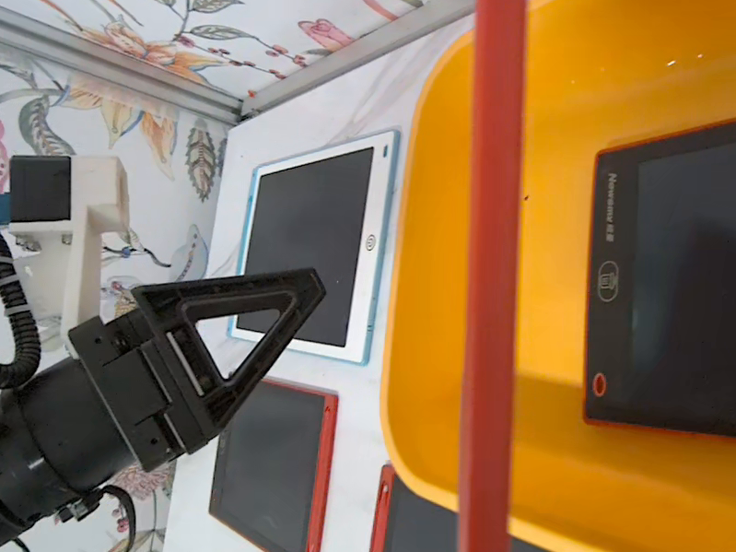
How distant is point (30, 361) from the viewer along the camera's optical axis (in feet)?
0.937

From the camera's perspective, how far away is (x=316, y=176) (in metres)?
0.633

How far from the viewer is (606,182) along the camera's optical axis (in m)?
0.331

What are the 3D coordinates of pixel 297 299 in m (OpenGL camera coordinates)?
(-0.030, -0.010, -0.291)

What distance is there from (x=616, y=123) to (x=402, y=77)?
244 mm

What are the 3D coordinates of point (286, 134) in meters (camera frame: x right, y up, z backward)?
(-0.085, 0.147, -0.707)

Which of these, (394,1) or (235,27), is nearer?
(394,1)

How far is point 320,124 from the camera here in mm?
653

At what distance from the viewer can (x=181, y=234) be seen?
0.874m

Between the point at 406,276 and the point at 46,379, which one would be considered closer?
the point at 46,379

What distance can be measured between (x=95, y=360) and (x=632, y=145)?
10.84 inches

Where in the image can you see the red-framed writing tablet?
(495, 182)

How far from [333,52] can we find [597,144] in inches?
16.00

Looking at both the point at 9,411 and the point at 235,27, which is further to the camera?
the point at 235,27

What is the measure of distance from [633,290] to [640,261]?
0.049 feet

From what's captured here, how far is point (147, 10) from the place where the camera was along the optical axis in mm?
680

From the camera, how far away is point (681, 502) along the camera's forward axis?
0.270 metres

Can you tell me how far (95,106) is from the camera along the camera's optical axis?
817mm
